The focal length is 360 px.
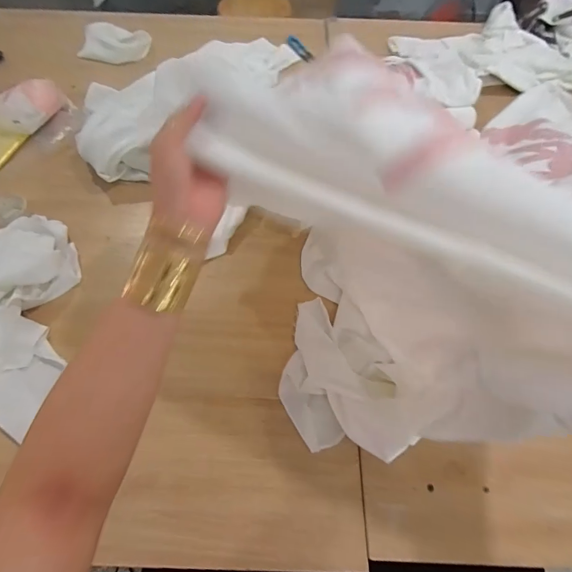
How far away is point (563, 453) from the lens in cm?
46.0

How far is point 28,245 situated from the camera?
1.715ft

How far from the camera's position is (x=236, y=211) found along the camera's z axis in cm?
60.9

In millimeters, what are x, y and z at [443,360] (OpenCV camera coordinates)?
(170, 80, 393)

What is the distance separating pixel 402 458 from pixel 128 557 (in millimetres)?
331

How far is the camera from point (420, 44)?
34.06 inches

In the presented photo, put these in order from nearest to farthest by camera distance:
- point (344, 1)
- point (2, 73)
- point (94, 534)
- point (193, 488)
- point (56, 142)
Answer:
point (94, 534) < point (193, 488) < point (56, 142) < point (2, 73) < point (344, 1)

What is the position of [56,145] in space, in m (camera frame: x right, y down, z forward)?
(-0.450, -0.275, 0.682)

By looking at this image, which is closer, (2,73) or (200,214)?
(200,214)

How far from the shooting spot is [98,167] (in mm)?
610

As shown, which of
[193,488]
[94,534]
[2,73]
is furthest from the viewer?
[2,73]

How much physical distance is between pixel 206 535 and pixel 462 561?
0.942ft

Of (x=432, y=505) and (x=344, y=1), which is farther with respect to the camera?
(x=344, y=1)

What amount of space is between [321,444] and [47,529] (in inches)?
11.89

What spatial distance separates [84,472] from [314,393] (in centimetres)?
29.3

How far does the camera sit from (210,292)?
54.2 centimetres

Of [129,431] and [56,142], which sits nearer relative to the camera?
[129,431]

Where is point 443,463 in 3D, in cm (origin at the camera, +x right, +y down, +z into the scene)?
(19.3, 21.7, 44.9)

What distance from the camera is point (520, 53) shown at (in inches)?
33.59

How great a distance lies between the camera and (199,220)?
0.290 metres

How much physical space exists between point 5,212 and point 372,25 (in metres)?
0.976

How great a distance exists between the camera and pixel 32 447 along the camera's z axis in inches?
9.43

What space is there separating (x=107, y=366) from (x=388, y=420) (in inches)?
12.19
